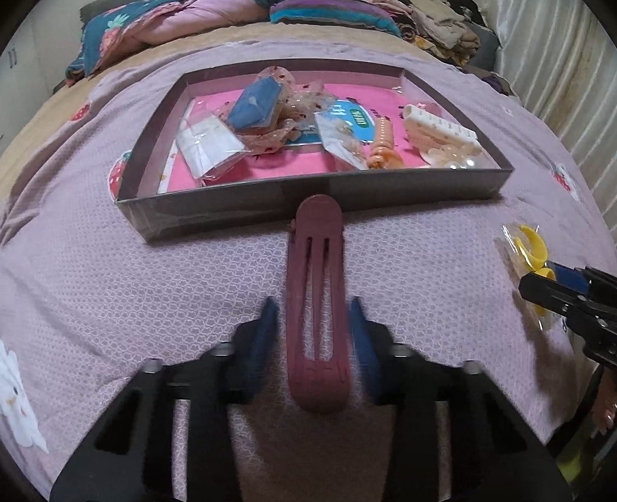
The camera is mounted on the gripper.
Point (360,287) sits 127 mm from the camera.
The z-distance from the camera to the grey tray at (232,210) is 128 mm.
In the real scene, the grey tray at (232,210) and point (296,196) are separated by 35 mm, point to point.
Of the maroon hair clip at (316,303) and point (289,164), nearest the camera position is the maroon hair clip at (316,303).
